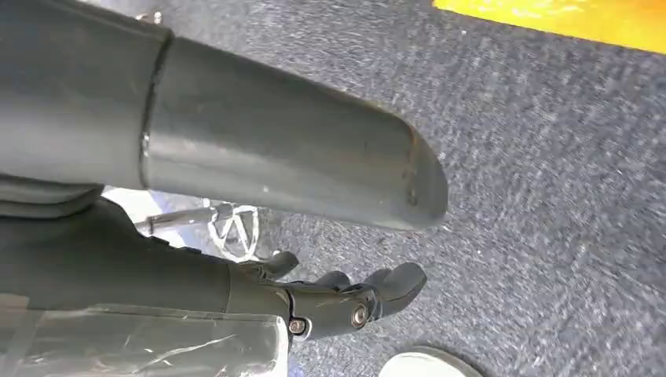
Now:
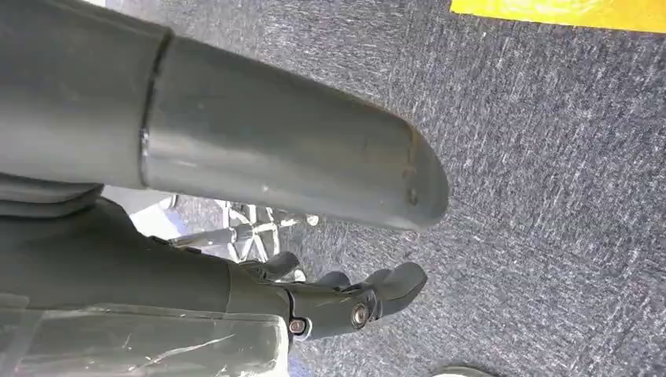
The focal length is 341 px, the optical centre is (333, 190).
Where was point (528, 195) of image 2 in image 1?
[494, 191]
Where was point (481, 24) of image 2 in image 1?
[462, 22]
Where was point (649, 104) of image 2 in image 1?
[606, 111]
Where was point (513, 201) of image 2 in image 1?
[480, 195]
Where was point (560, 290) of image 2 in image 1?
[516, 279]
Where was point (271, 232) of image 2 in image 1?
[251, 213]
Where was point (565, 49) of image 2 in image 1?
[537, 54]
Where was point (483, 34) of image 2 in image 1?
[462, 32]
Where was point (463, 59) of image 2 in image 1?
[443, 55]
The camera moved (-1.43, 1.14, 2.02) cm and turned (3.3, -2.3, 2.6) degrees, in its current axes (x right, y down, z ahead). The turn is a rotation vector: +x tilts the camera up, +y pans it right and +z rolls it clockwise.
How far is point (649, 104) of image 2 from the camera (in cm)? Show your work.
Same point in image 1: (606, 111)
Lens distortion: small
With the camera's turn undone = (606, 111) rotated by (-3.3, 2.3, -2.6) degrees = (622, 116)
Shift in x = 622 - 649 = -27 px
Pixels from centre = 622 - 333 = 289 px
Depth = (focal length * move right - pixels from centre * move ahead) / shift = (341 * (-1.43) - 289 * 2.02) / (-27) = (-487.63 - 583.78) / (-27) = -1071.41 / (-27) = 39.7 cm
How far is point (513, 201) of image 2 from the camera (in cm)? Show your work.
Same point in image 1: (480, 195)
Lens distortion: small
With the camera's turn undone = (480, 195) rotated by (-3.3, 2.3, -2.6) degrees = (497, 208)
Shift in x = 497 - 513 = -16 px
Pixels from centre = 497 - 333 = 164 px
Depth = (focal length * move right - pixels from centre * move ahead) / shift = (341 * (-1.43) - 164 * 2.02) / (-16) = (-487.63 - 331.28) / (-16) = -818.91 / (-16) = 51.2 cm
